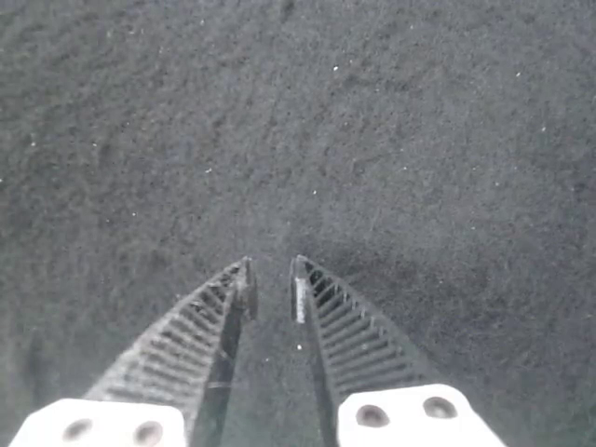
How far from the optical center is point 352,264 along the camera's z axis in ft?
0.461

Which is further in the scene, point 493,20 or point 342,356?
point 493,20

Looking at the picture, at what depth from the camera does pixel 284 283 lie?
14.2cm

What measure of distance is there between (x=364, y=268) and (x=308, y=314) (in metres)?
0.038

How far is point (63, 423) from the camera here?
0.072 meters

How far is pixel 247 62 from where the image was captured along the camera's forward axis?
14.1 centimetres

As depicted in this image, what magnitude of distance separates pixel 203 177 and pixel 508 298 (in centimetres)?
10.8

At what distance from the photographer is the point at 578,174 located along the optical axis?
5.39 inches

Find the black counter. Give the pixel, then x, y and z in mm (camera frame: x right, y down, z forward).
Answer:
(372,112), at (26, -35, 139)

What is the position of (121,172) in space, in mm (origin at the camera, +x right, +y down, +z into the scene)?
(-58, -15, 144)

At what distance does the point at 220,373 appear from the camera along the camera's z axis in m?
0.095

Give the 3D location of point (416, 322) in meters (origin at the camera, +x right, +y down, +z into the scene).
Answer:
(0.041, 0.035, 0.140)

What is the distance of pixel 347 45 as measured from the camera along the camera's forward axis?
5.49 inches

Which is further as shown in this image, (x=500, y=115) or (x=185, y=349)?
(x=500, y=115)

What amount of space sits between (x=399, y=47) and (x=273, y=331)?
4.05 inches

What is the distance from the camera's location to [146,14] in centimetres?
14.2

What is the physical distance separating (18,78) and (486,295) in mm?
173
